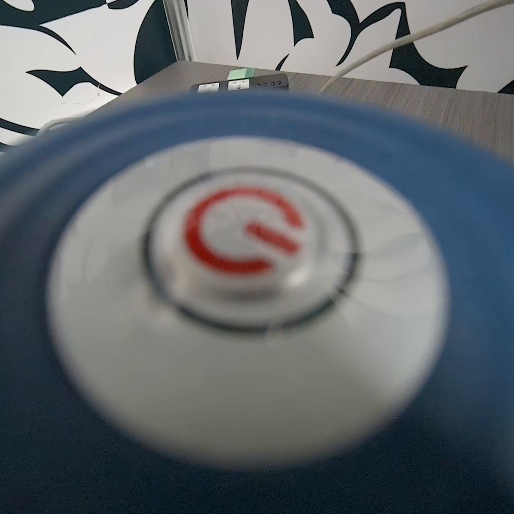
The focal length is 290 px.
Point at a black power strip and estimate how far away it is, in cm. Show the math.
Pixel: (276, 81)
Opposite edges: (193, 85), (288, 81)
Size in pixels = sqrt((288 - 193)^2 + (85 - 81)^2) = 95 px
Physical size: about 18.5 cm
Depth = focal length * physical size / size in pixels = 290 * 18.5 / 95 = 56.5 cm
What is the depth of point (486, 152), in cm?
33.0
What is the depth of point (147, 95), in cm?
56.4
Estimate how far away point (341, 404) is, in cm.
9.4
